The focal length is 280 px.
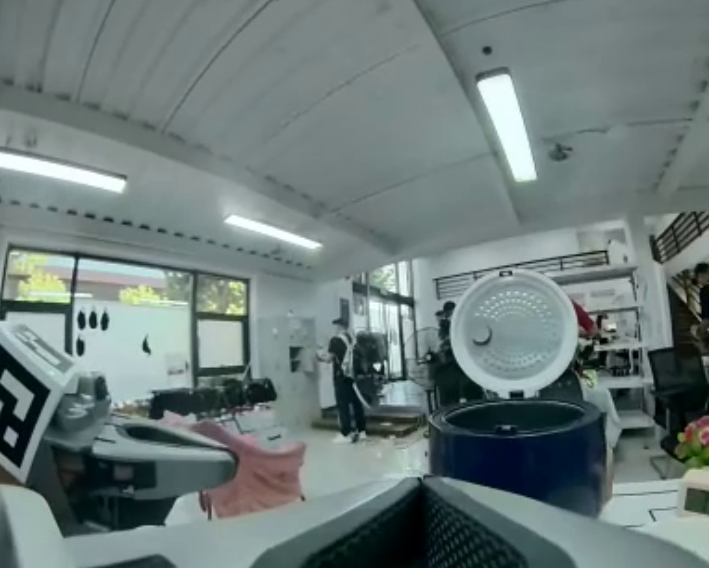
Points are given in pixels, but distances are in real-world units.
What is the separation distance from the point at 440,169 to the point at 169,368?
3.94 m

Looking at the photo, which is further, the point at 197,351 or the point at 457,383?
the point at 197,351

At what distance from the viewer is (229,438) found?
127.3 centimetres

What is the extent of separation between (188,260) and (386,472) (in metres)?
3.86

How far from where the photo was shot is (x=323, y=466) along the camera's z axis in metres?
2.53

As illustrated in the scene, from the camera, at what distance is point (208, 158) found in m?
2.42

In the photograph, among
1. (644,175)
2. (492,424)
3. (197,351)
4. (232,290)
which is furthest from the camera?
(232,290)

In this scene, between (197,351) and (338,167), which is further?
(197,351)

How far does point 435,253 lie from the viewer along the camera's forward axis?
161.81 inches

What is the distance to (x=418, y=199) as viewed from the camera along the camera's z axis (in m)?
3.19

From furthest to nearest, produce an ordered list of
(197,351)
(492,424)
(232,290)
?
(232,290) > (197,351) > (492,424)

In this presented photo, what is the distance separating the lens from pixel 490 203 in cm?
310.1

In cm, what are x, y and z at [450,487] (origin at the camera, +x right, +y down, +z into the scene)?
(3.2, 7.3, 8.0)

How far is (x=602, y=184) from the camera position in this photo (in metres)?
2.40

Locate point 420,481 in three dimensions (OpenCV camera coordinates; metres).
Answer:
(0.022, 0.075, 0.087)

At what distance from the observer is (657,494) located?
225 mm

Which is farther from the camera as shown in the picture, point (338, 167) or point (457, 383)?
point (338, 167)

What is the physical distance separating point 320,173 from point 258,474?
2.55 metres

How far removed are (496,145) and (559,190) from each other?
1316 millimetres

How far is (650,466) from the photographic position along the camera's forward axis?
3.511 feet

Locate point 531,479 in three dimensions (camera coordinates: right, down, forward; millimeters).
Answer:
(201, 228, 232)

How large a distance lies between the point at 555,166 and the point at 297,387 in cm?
449.3

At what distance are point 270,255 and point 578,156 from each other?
4514mm
